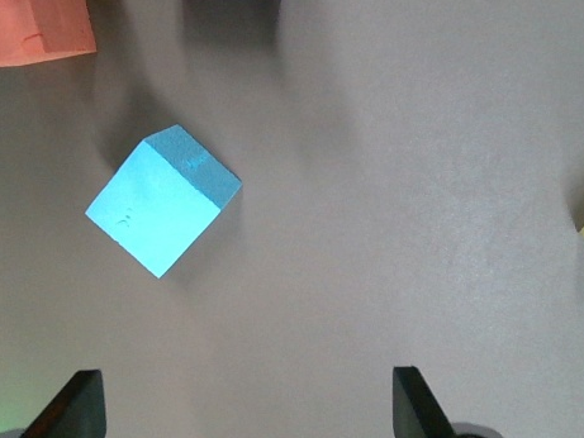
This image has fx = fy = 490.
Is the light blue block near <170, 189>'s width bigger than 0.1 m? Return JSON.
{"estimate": false}
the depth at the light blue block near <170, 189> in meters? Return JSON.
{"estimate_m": 0.271}
